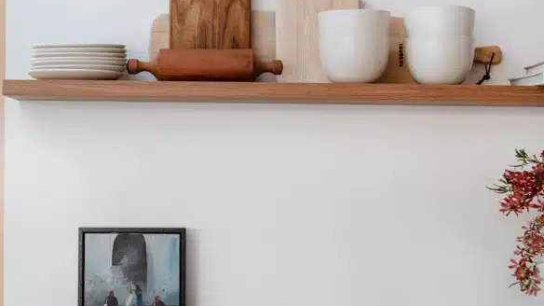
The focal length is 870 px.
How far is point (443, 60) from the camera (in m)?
2.02
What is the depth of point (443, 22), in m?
2.01
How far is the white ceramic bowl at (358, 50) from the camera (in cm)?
199.8
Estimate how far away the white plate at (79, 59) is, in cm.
197.9
